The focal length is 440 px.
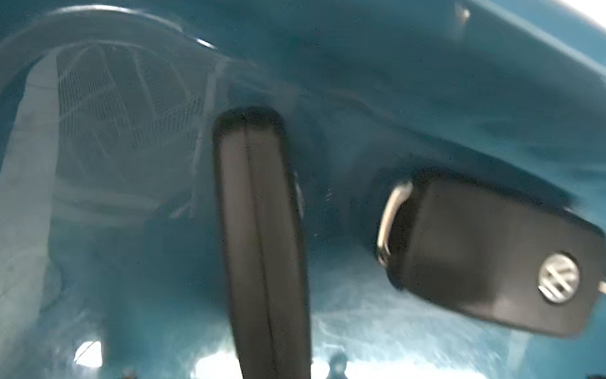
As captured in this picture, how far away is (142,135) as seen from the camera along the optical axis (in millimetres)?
106

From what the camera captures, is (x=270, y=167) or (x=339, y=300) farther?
(x=339, y=300)

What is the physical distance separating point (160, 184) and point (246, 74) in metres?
0.032

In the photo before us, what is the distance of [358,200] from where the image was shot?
117 millimetres

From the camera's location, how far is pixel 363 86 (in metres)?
0.104

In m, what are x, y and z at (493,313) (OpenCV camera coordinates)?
(0.049, 0.029, 0.110)

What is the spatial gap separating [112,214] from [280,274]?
4.6 cm

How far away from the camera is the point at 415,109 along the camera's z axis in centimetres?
10.7

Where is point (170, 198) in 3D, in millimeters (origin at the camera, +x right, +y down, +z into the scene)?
(-31, 2, 110)

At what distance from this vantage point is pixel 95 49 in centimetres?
10.1

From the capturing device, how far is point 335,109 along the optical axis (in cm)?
11.0

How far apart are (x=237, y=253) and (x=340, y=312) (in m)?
0.047

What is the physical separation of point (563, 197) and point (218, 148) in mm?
99

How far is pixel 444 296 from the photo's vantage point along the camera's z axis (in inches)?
4.23

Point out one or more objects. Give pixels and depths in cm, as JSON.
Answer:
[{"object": "black car key", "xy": [263, 271], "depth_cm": 8.8}]

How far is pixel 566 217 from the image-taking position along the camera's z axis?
4.30 inches

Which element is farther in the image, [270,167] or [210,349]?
[210,349]

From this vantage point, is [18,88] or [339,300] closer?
[18,88]
